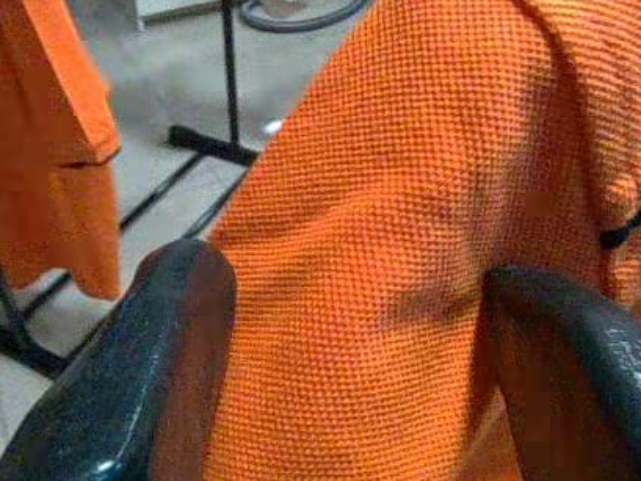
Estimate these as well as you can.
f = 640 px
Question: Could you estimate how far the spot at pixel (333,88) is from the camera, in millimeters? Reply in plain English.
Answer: That's 106 millimetres.

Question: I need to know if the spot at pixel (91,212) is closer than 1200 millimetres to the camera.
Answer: yes

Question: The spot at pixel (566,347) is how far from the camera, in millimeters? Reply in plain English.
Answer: 76 millimetres.

